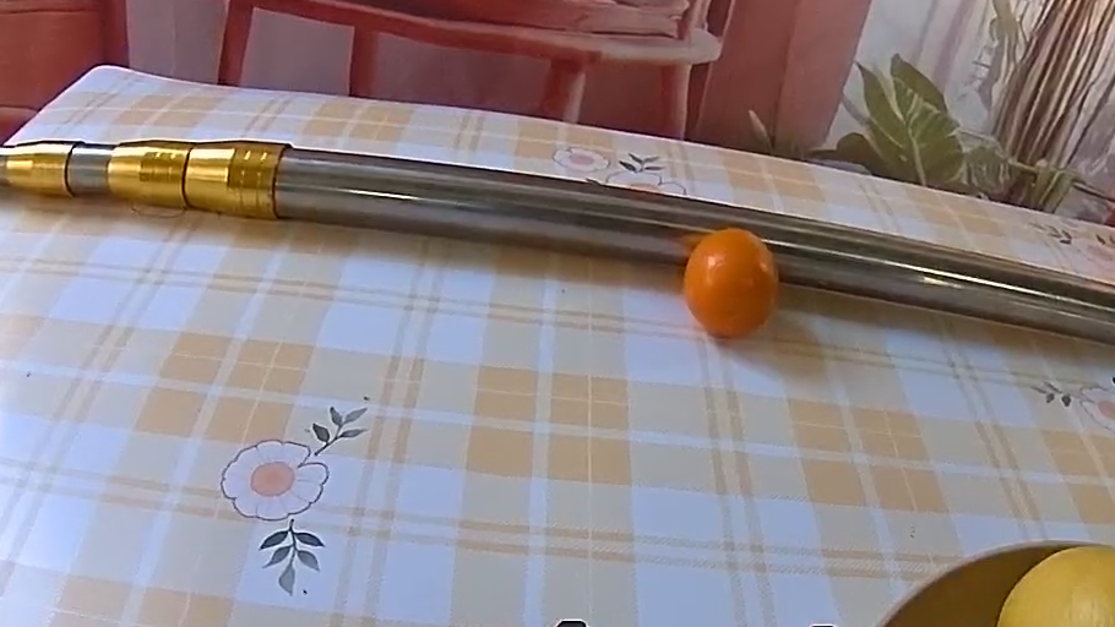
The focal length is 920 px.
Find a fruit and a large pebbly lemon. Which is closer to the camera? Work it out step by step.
Fruit: pixel (732, 271), depth ≈ 32.2 cm
Large pebbly lemon: pixel (1092, 625), depth ≈ 19.7 cm
Depths: 19.7 < 32.2
Answer: large pebbly lemon
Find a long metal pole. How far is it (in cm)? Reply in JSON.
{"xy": [215, 176], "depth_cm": 31.7}
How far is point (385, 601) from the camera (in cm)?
22.3
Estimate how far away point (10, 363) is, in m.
0.25
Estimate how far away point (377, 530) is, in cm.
23.9
